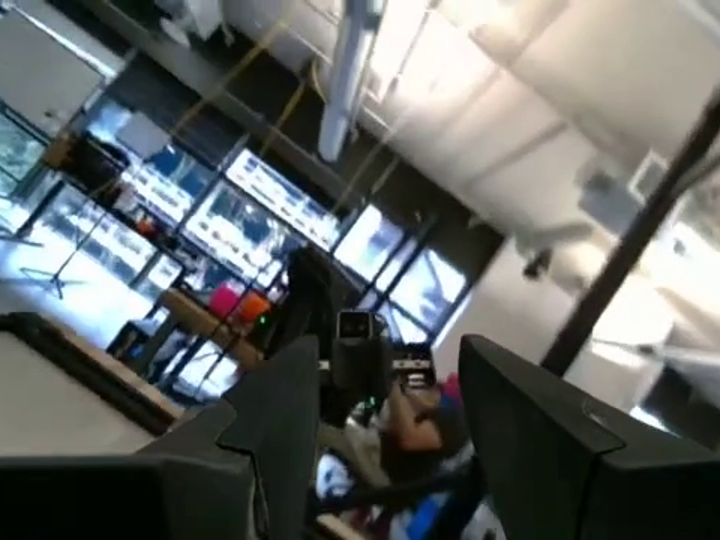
The point at 11,218 sits 3.7 metres from the camera.
Measured from the camera, the closer of the point at 710,243 and the point at 516,501 is the point at 516,501.
The camera is separated from the point at 41,284 by 3.3 metres.
The point at 122,272 lies at roughly 3.8 metres from the camera.
The point at 393,431 is farther from the camera than the point at 309,395 by 2.0 metres.
The real-world distance between the point at 516,501 and the point at 41,284 is approximately 3.9 metres.
